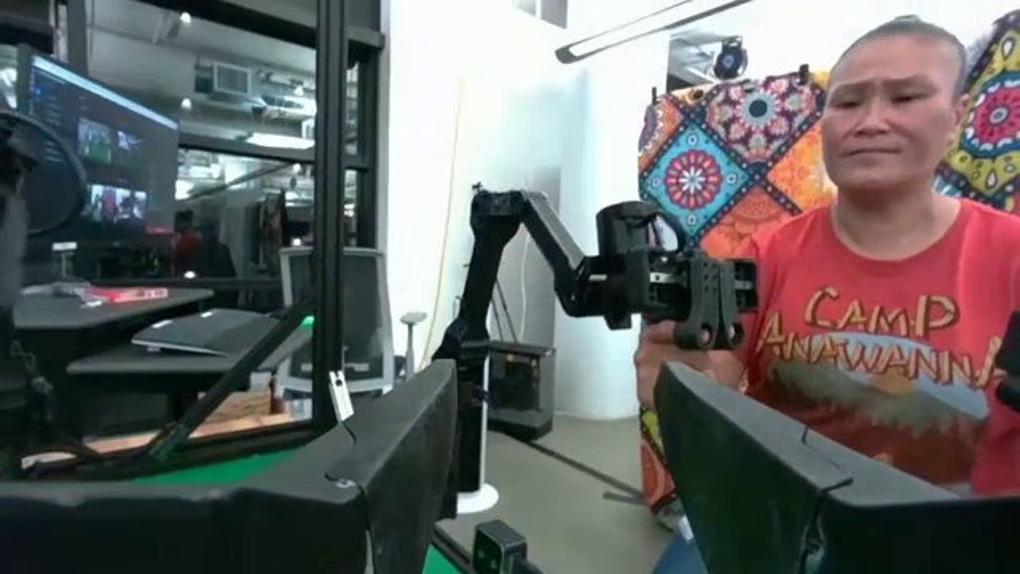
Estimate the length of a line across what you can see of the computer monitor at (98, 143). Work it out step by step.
True span ≈ 35.5 cm
Edge pixels: (98, 83), (98, 241)
Span in pixels = 241 - 83 = 158 px
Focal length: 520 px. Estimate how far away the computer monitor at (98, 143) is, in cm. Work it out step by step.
Distance = focal length × true span / span in pixels = 520 × 35.5 / 158 = 116.8 cm
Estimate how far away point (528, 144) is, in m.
3.597
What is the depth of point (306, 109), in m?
3.482
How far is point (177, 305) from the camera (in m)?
1.319
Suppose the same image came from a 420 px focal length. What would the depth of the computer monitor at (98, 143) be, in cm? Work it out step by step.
Distance = focal length × true span / span in pixels = 420 × 35.5 / 158 = 94.4 cm
